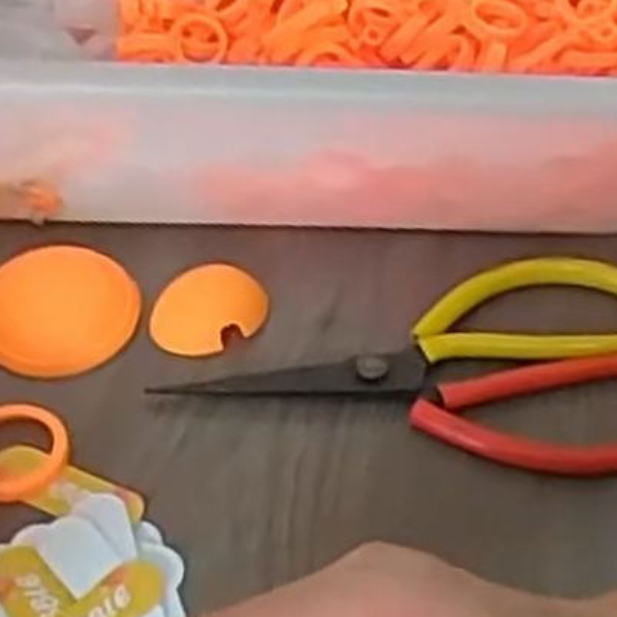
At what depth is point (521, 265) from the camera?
1.408 ft

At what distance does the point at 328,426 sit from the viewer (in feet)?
1.30

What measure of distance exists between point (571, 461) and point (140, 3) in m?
0.26

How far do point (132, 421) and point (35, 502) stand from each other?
0.04 meters

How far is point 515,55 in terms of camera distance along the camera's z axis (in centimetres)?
44.3

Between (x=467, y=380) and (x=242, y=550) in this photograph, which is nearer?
(x=242, y=550)

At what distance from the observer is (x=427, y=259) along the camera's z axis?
0.46m

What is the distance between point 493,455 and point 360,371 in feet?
0.17

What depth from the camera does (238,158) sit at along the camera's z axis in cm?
41.8

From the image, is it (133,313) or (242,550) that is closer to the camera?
(242,550)

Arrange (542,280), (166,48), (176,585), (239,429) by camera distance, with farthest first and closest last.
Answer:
1. (166,48)
2. (542,280)
3. (239,429)
4. (176,585)

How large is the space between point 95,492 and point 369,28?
0.22 m

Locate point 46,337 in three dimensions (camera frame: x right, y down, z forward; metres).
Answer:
(-0.088, 0.010, 0.414)

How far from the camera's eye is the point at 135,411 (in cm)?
39.9

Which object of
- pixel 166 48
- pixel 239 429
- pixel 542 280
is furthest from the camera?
pixel 166 48

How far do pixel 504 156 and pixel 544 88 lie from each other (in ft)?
0.13

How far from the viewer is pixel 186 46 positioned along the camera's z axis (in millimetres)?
509

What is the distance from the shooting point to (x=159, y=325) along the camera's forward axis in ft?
1.37

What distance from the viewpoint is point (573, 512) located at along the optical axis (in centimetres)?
37.7

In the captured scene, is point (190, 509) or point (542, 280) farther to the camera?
point (542, 280)

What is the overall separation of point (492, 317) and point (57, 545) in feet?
0.54

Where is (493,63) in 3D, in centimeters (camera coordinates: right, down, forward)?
(6.9, -9.1, 44.8)

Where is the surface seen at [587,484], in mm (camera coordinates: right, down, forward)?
(88, 56, 378)
